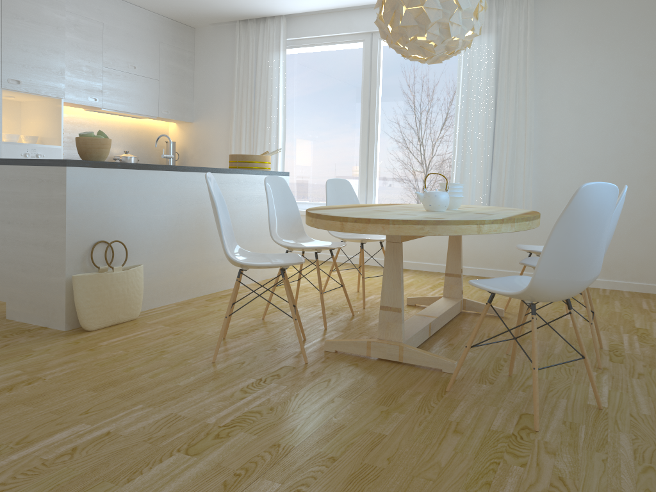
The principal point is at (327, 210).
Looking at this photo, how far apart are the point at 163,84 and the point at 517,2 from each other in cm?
390

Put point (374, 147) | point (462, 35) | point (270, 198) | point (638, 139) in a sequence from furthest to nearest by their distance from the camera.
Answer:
1. point (374, 147)
2. point (638, 139)
3. point (270, 198)
4. point (462, 35)

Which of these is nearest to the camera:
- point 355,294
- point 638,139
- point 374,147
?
point 355,294

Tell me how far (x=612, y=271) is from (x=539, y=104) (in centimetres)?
162

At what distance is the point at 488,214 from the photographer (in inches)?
117

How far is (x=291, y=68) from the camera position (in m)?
6.48

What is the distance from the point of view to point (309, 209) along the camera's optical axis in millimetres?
2934

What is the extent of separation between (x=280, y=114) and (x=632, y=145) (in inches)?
139

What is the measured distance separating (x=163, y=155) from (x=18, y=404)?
203 centimetres

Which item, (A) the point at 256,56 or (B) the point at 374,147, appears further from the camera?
(A) the point at 256,56

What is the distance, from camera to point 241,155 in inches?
195

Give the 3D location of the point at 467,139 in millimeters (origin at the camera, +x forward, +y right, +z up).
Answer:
(5418, 1338, 671)

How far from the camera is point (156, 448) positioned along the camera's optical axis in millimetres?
1822

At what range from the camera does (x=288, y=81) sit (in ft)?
21.3

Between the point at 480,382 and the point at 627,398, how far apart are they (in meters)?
0.60

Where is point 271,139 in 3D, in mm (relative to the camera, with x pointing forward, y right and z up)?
(6397, -632, 793)

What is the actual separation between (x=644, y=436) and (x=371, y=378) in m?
1.07

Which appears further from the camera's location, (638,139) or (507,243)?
(507,243)

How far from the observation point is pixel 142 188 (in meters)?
3.61

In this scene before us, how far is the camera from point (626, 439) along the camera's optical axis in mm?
1988

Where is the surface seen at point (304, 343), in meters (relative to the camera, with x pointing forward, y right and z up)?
(3.05, -0.13, -0.72)

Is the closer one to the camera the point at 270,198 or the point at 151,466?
the point at 151,466

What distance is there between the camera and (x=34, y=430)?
1.92 meters
